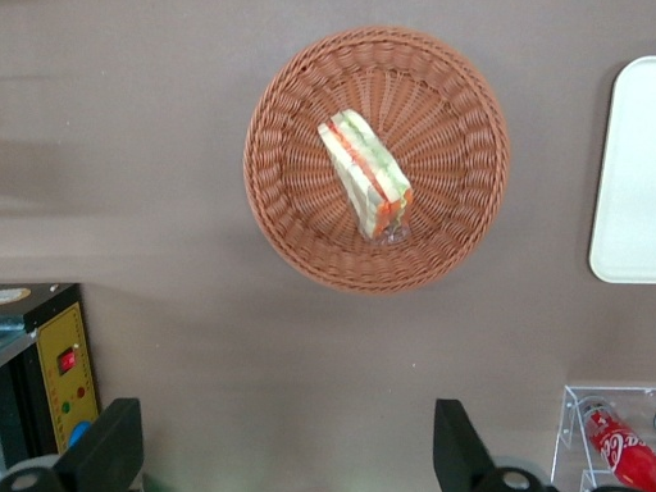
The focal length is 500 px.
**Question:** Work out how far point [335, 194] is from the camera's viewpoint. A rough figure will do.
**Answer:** Around 24 inches.

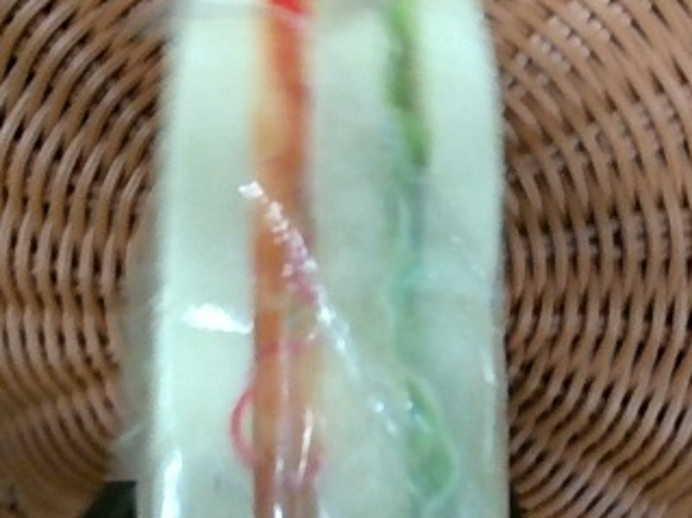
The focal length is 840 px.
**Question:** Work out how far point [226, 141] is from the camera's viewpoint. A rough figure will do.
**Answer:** Around 5 inches.

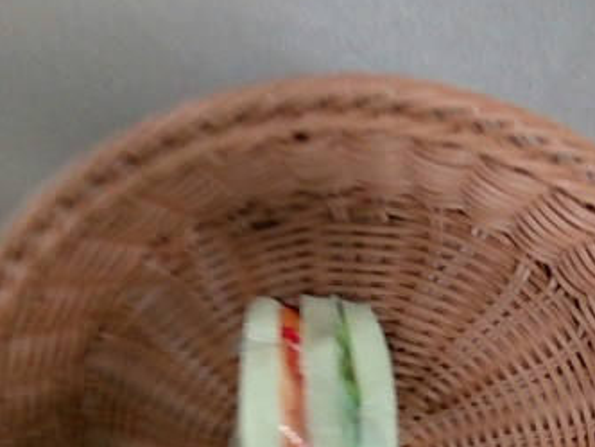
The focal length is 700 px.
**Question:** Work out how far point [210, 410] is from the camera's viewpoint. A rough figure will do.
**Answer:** Around 11 inches.

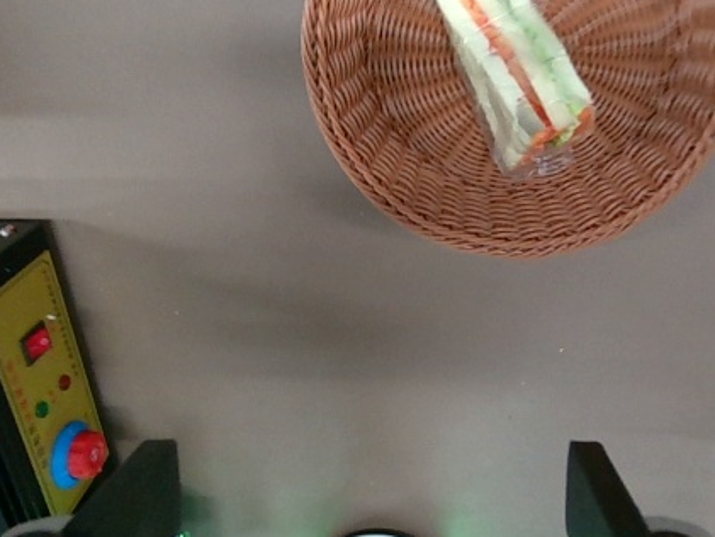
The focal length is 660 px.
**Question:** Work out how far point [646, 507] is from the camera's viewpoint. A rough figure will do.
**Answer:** Around 26 inches.

